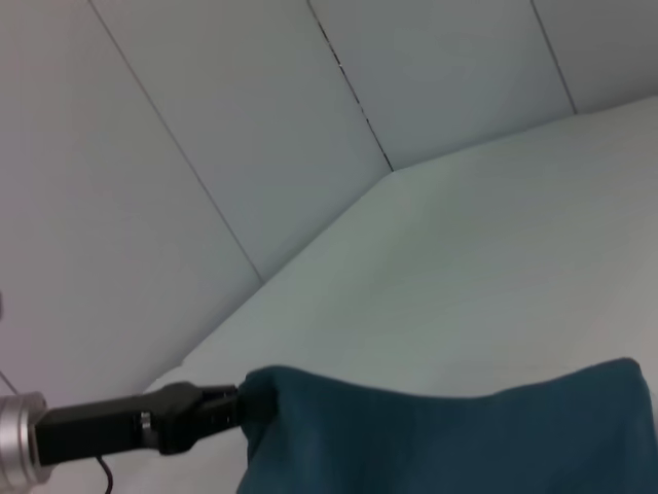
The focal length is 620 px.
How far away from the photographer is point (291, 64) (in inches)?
44.52

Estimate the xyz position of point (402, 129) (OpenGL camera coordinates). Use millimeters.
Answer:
(130, 233, -1198)

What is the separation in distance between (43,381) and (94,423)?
481mm

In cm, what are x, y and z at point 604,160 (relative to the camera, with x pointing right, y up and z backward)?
(32.4, 10.8, -75.6)

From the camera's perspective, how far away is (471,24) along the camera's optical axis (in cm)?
98.5

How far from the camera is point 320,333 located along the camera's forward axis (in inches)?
28.94

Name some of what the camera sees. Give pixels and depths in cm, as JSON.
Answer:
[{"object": "shirt", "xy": [463, 444], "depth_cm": 41.1}]

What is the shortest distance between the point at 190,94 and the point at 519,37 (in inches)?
20.27

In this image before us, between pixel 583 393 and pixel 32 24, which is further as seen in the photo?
pixel 32 24

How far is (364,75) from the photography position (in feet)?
3.86

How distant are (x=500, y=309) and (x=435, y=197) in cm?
42.1

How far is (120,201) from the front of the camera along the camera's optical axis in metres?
0.90

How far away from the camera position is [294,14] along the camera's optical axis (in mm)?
1139

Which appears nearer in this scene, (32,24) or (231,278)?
(32,24)

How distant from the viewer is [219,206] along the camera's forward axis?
1015 mm

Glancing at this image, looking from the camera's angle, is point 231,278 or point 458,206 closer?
point 458,206

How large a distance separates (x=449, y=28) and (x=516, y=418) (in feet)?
2.51

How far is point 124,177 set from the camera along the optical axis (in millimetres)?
908
